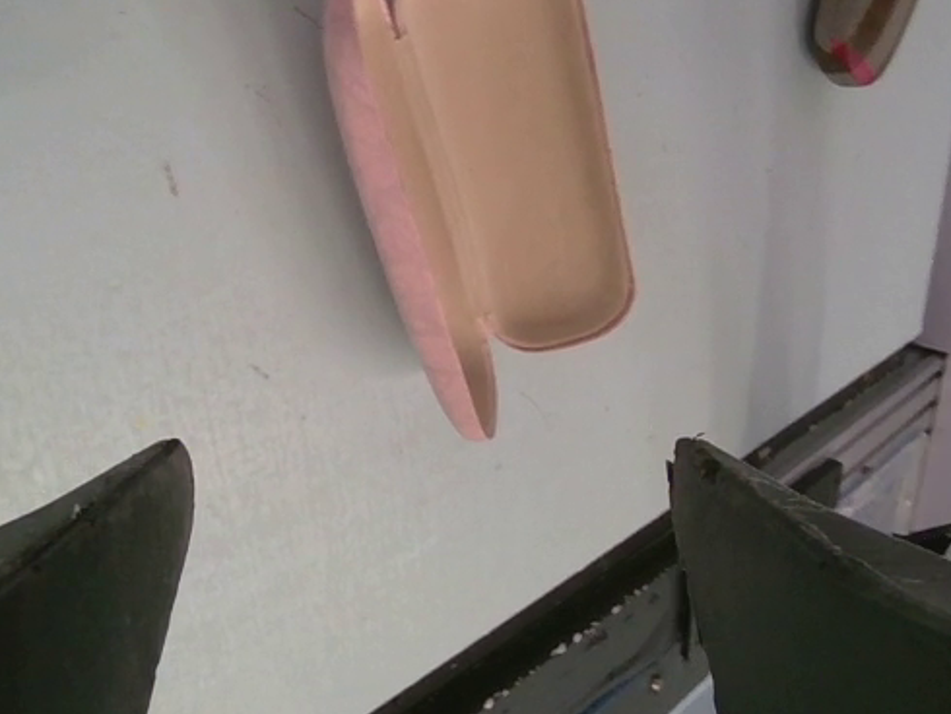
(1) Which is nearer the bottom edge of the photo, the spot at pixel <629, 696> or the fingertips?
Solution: the spot at pixel <629, 696>
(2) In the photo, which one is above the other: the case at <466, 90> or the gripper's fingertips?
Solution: the case at <466, 90>
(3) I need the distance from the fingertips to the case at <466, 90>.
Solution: 184 mm
